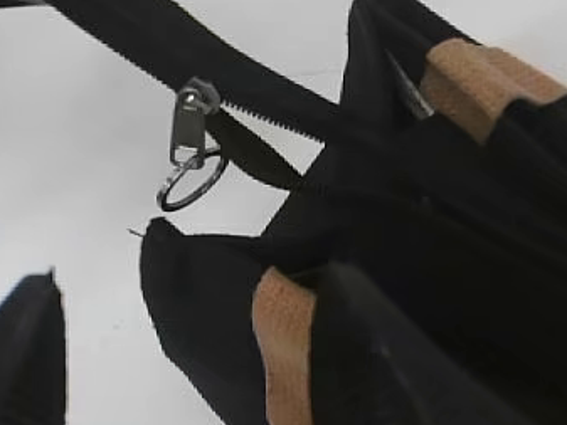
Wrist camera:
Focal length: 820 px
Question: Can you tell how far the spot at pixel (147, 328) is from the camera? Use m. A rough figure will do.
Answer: About 0.41 m from the camera.

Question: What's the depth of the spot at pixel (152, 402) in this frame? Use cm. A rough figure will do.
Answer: It's roughly 40 cm from the lens.

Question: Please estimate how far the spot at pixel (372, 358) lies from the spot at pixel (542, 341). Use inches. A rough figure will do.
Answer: 5 in

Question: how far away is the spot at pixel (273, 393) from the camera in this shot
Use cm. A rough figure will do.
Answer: 26 cm.

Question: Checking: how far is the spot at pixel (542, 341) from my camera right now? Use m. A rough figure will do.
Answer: Roughly 0.21 m from the viewpoint.

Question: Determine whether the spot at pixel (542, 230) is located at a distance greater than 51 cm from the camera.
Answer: nope

